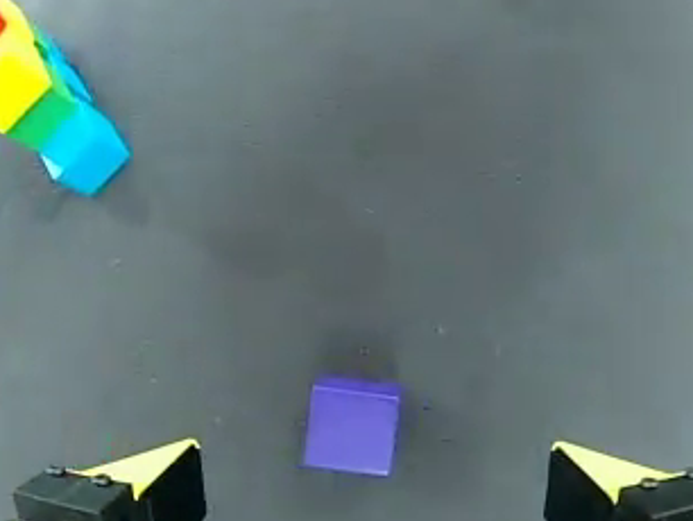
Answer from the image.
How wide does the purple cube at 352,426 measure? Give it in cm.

The purple cube at 352,426: about 3.2 centimeters.

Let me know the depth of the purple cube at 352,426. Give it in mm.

Around 158 millimeters.

